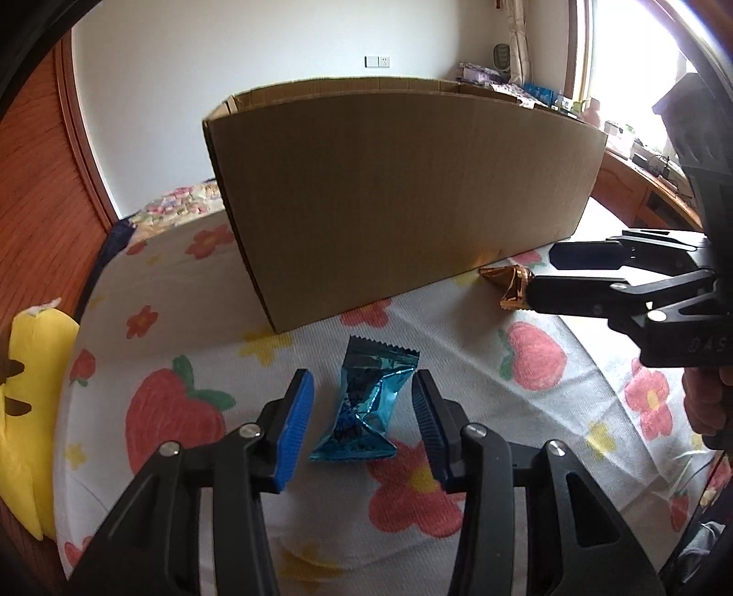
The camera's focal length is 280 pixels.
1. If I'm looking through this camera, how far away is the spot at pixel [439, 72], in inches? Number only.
57.7
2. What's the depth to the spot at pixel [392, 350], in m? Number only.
0.136
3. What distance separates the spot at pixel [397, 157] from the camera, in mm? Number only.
107
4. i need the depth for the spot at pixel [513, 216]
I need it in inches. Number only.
6.7
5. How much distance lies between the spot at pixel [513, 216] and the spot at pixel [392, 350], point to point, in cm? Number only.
12.7
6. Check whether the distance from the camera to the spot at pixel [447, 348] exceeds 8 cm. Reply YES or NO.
YES.
